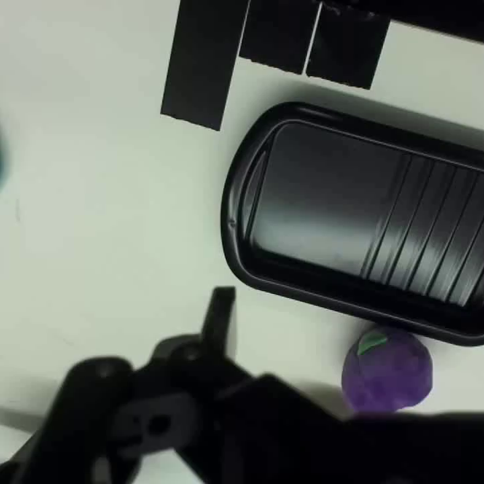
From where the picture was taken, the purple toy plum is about 0.39m away.
